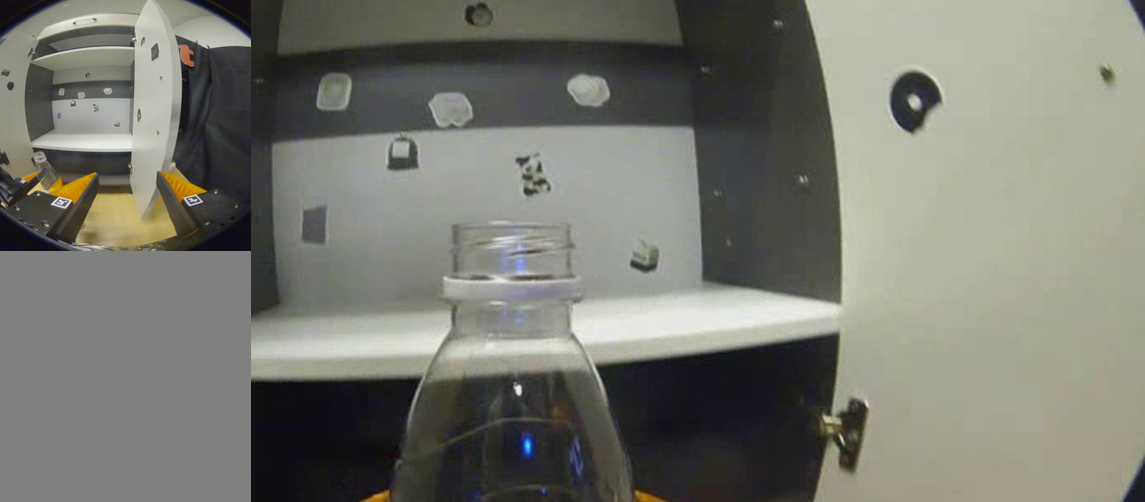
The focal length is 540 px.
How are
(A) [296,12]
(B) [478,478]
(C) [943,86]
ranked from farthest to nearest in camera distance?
(A) [296,12] → (C) [943,86] → (B) [478,478]

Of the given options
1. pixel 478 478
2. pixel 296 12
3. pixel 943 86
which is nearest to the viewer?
pixel 478 478

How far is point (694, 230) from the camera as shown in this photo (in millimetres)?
644

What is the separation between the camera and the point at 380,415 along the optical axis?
442 mm

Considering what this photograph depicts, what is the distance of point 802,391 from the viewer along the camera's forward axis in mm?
425

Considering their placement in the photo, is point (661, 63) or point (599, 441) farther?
point (661, 63)

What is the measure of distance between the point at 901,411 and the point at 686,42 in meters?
0.52

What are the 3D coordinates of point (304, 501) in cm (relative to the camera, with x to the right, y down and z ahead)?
(-31.9, 25.6, 31.3)

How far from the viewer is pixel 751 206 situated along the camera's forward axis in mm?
532

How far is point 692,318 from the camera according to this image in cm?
39.2

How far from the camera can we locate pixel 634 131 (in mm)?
603

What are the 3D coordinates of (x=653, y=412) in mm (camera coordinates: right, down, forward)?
(-40, 202, 562)

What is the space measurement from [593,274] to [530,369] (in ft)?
1.62

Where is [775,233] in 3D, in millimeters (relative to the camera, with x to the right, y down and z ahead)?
(74, -19, 499)

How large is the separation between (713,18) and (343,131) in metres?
0.43

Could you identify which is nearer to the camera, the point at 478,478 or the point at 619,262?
the point at 478,478

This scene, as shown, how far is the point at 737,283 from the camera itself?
1.880 ft

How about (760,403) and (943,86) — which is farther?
(760,403)

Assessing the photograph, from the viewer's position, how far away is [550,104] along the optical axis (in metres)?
0.56

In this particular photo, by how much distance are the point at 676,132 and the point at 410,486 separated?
581 mm

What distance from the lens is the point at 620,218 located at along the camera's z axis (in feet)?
1.97

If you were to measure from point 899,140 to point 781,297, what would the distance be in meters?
0.21

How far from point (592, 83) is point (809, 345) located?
401 mm
